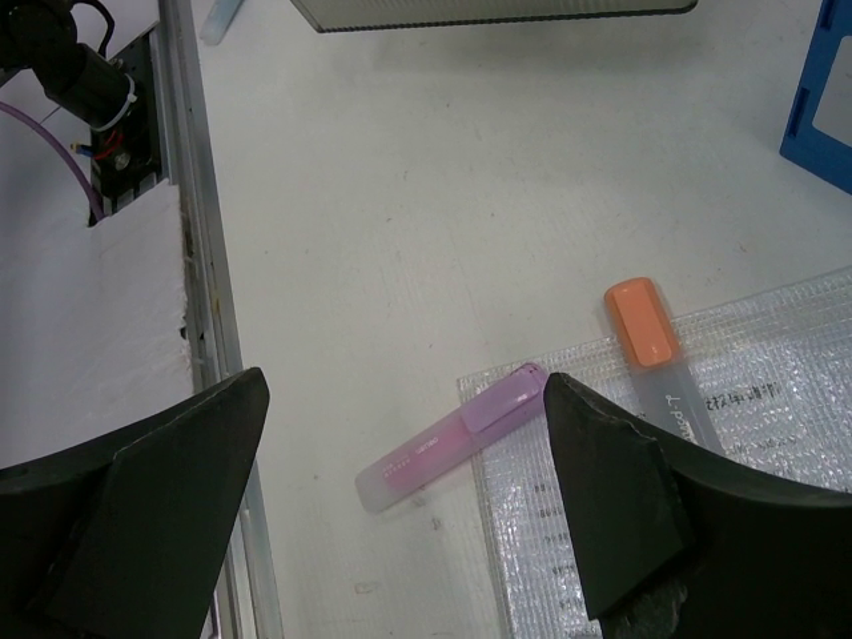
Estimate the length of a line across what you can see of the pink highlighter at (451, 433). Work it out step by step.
Physical size ≈ 2.4 cm
Edge pixels: (442, 419), (468, 459)
Size in pixels = √((468 − 442)² + (459 − 419)²) = 48 px
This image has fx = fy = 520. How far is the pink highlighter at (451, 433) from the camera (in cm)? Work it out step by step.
Distance = focal length × physical size ÷ size in pixels = 520 × 2.4 ÷ 48 = 26.0 cm
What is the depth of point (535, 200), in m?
0.30
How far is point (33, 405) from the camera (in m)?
0.45
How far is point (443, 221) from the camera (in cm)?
32.4
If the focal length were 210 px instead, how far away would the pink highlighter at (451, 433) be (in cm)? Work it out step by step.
Distance = focal length × physical size ÷ size in pixels = 210 × 2.4 ÷ 48 = 10.5 cm
